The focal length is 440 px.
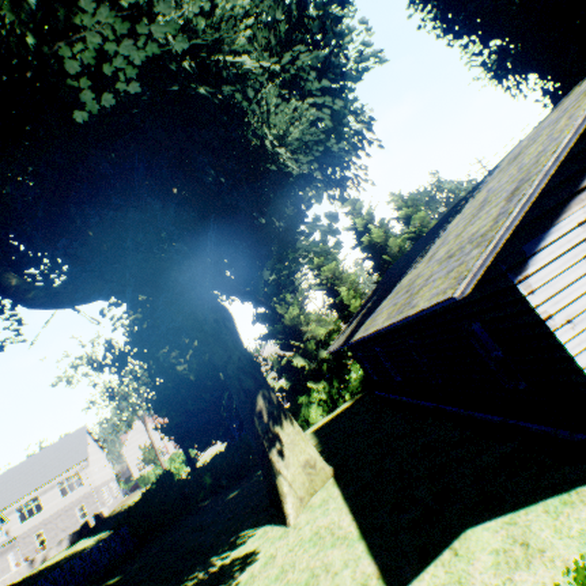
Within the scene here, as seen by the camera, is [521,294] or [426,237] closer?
[521,294]

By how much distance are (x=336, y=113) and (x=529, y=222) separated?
9995 mm

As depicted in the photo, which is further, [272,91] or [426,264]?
[426,264]

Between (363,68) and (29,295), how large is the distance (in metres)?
15.0

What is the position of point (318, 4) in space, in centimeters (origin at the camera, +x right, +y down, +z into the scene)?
(84, -949, 1323)

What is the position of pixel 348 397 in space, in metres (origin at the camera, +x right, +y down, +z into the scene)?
(3.75, 7.01, 31.84)

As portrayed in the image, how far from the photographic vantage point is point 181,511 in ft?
92.9

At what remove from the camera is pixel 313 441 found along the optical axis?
25544mm

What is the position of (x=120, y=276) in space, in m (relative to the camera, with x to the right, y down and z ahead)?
(-5.11, -0.54, 12.54)

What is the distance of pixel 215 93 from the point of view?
9235 mm

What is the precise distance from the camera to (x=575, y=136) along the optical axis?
7675mm

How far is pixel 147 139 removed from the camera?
12948 mm

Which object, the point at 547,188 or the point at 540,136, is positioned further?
the point at 540,136

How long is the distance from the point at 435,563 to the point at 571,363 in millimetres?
4080

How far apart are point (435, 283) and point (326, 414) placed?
963 inches

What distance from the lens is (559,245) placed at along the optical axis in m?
7.87

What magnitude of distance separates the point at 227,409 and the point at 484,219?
105ft

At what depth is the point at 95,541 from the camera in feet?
125

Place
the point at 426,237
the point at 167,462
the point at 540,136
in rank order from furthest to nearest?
the point at 167,462 → the point at 426,237 → the point at 540,136

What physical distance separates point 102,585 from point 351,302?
22.8 meters

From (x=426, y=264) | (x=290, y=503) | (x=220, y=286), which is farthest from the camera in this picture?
(x=220, y=286)

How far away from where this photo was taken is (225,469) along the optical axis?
2913cm

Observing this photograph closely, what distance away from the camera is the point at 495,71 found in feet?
96.1
